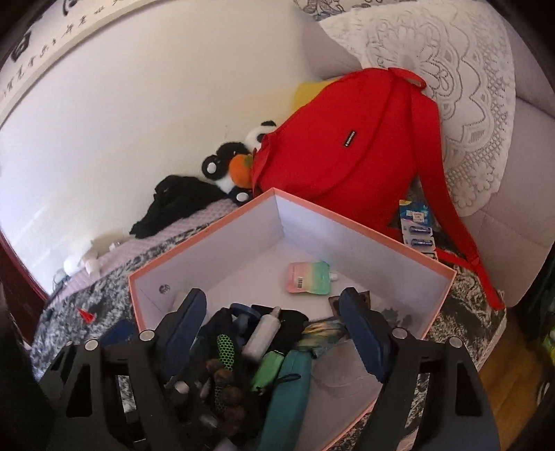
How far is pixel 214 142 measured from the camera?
666 millimetres

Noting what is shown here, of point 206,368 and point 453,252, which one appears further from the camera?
point 453,252

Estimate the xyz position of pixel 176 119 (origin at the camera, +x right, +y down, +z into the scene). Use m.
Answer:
(-0.317, -0.385, 0.574)

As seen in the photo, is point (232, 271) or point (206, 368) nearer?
point (206, 368)

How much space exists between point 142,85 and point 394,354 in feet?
2.66

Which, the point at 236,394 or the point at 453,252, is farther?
the point at 453,252

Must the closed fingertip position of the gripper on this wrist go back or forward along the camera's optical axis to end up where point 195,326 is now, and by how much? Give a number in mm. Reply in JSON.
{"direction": "back", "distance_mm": 40}

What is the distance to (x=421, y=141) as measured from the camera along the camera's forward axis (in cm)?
28.9

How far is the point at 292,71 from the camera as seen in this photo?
604 millimetres

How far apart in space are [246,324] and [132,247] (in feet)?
1.76

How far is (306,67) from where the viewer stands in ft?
1.98

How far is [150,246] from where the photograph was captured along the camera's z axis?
566 mm

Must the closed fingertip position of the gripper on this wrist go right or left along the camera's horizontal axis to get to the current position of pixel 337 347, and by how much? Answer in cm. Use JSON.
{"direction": "right", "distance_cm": 8.6}

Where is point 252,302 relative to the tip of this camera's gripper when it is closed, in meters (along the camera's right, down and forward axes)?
(-0.035, 0.077, 0.222)

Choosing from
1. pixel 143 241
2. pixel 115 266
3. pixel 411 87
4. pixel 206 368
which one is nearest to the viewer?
pixel 206 368

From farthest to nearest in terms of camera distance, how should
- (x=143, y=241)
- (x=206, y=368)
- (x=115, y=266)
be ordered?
1. (x=143, y=241)
2. (x=115, y=266)
3. (x=206, y=368)

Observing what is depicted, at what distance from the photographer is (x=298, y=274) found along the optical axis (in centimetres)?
36.0

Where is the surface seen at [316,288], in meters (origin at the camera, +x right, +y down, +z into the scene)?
(0.071, 0.085, 0.337)

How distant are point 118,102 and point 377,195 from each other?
795 millimetres

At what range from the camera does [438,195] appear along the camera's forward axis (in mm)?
305

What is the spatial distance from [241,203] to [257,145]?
176mm

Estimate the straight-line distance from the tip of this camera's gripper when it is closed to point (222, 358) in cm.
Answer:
14.3

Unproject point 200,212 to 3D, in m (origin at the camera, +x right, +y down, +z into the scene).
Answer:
(-0.227, -0.076, 0.646)

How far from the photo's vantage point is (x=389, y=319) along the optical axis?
0.875ft

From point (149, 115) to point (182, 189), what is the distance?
0.942ft

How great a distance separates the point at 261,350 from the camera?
243mm

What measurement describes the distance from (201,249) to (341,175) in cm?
27.9
